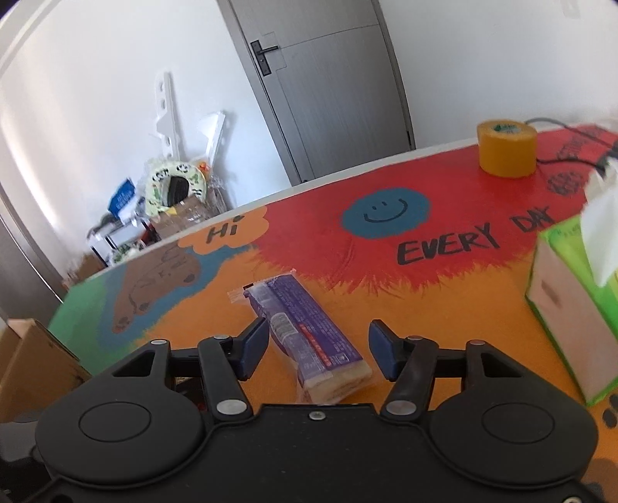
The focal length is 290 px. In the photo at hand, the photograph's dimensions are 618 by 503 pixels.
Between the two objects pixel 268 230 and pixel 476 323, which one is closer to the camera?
pixel 476 323

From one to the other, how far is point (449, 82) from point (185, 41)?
1459 millimetres

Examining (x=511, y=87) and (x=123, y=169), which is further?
(x=123, y=169)

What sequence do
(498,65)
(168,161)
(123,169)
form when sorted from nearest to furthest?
(498,65) < (168,161) < (123,169)

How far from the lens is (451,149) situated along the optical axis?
36.8 centimetres

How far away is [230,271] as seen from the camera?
1.002 feet

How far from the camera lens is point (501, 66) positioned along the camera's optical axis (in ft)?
1.971

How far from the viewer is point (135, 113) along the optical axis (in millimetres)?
1429

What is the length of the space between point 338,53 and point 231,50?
0.621 meters

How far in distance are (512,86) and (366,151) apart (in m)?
1.218

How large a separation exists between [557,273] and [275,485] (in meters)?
0.163

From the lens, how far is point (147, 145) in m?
1.575

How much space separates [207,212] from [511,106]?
1.594m

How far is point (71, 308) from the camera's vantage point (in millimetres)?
391

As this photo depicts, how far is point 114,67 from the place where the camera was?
1203mm

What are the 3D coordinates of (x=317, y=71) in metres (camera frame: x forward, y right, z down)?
(1.445, 0.001, -1.073)

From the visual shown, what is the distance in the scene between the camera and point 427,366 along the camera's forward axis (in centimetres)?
7.5

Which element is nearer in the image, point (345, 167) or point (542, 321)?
point (542, 321)

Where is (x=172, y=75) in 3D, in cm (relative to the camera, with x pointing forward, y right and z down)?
(133.5, -87.6, -108.4)

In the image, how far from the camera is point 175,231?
1.622 meters

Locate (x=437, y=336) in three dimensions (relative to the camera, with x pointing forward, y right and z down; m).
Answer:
(0.173, 0.079, 0.053)

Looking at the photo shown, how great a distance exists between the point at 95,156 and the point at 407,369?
2.308 metres

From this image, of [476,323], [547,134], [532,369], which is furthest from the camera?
[547,134]
